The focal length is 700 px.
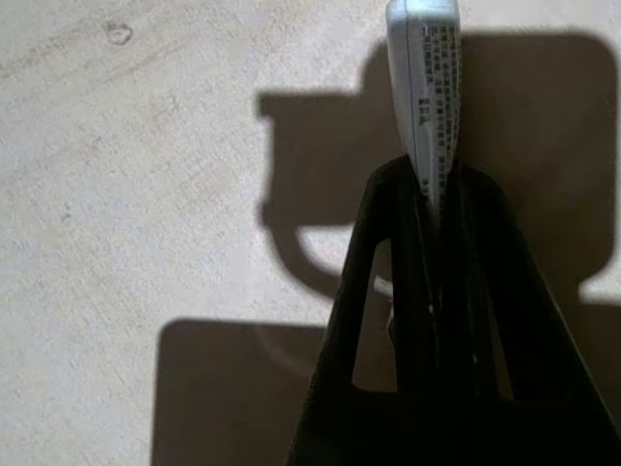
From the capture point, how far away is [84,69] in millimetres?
133

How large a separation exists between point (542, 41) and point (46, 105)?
0.093 metres

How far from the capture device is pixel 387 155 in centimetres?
12.7

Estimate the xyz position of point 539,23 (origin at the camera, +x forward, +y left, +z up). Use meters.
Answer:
(0.120, -0.041, 0.038)

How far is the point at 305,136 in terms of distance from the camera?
12.8 cm

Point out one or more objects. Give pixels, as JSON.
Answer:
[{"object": "small white tube", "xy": [424, 64]}]

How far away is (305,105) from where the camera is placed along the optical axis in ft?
0.418

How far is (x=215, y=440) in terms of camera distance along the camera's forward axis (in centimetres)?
13.7

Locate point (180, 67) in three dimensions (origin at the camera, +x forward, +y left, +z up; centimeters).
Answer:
(13.0, 2.4, 3.1)

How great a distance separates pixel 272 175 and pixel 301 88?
0.056 ft

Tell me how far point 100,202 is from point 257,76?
3.8 cm

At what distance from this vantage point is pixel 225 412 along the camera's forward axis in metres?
0.136

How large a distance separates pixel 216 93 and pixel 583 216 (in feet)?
0.233

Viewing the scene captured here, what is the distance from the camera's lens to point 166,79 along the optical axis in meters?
0.131

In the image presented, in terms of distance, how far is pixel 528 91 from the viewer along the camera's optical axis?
121mm
